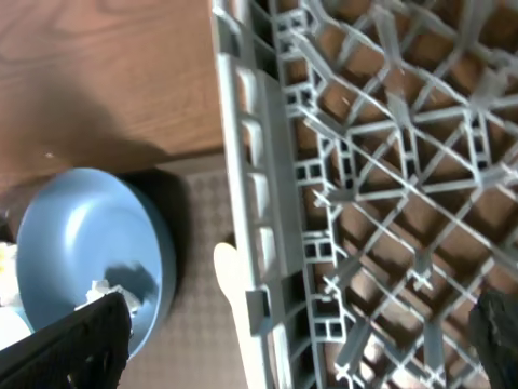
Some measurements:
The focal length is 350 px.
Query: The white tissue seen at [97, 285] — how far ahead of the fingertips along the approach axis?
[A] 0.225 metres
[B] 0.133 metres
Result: A
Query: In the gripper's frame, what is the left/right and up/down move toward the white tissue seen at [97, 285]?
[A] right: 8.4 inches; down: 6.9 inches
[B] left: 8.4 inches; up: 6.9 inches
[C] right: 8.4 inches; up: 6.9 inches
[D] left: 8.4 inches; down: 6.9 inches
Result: D
